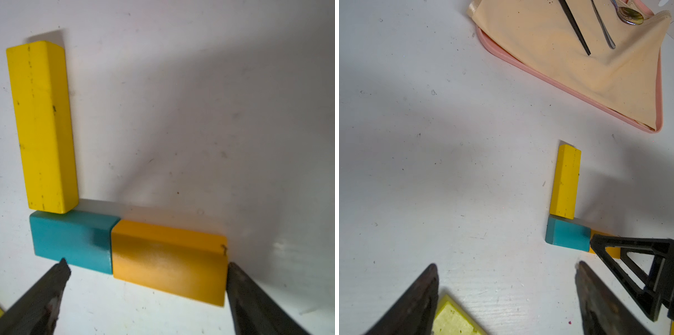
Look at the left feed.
alignment offset from the gripper's centerline to the yellow block at (43, 127) (centimetres; count right and down as positive)	-5, -6
fingertips to the teal block at (73, 240) along approach axis (centimetres)	2
camera range to the orange-yellow block at (169, 261) (centimetres)	10
end effector lateral offset to the teal block at (73, 240) (centimetres; use signs: + is right)	-4
remaining stroke from the gripper tips to the yellow block at (43, 127) (centimetres)	4
